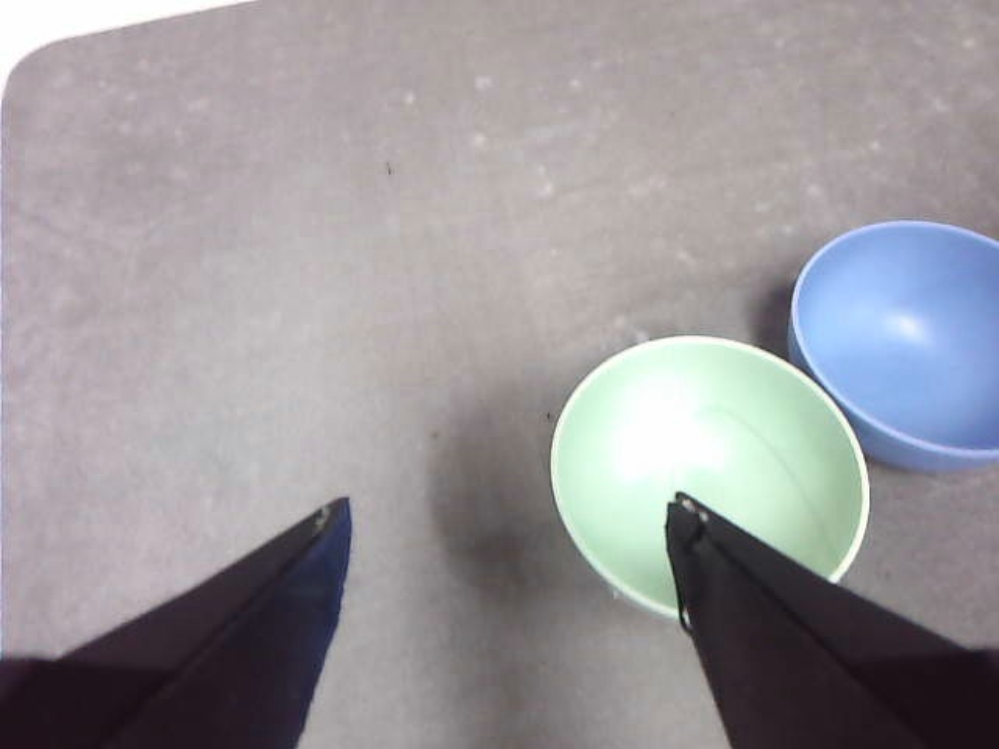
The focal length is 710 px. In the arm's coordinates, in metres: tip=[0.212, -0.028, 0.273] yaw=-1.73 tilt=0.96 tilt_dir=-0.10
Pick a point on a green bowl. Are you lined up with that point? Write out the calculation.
Green bowl: pixel (712, 420)
Going straight down, the gripper lands at: (558, 731)
Offset right in the image ≈ 0.097 m
Offset up in the image ≈ 0.155 m
Image right, in the arm's axes = (cos(yaw), sin(yaw)) = (cos(-1.73), sin(-1.73)) = (-0.159, -0.987)
Image up, in the arm's axes = (-sin(yaw), cos(yaw)) = (0.987, -0.159)
Move = offset right × image right + offset up × image up = 0.097 × (-0.159, -0.987) + 0.155 × (0.987, -0.159) = (0.138, -0.120) m
Target = tip + move = (0.212, -0.028) + (0.138, -0.120) = (0.350, -0.148) m
Distance to move = √(0.138² + (-0.120)²) = 0.183 m
Lined up (within 0.02 m)? 0.183 ≥ 0.02, so no
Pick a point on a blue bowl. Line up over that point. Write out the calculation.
Blue bowl: pixel (893, 331)
Going straight down, the gripper lands at: (558, 731)
Offset right in the image ≈ 0.221 m
Offset up in the image ≈ 0.223 m
Image right, in the arm's axes = (cos(yaw), sin(yaw)) = (cos(-1.73), sin(-1.73)) = (-0.159, -0.987)
Image up, in the arm's axes = (-sin(yaw), cos(yaw)) = (0.987, -0.159)
Move = offset right × image right + offset up × image up = 0.221 × (-0.159, -0.987) + 0.223 × (0.987, -0.159) = (0.185, -0.254) m
Target = tip + move = (0.212, -0.028) + (0.185, -0.254) = (0.397, -0.282) m
Distance to move = √(0.185² + (-0.254)²) = 0.314 m
Already lined up (within 0.02 m)? 0.314 ≥ 0.02, so no
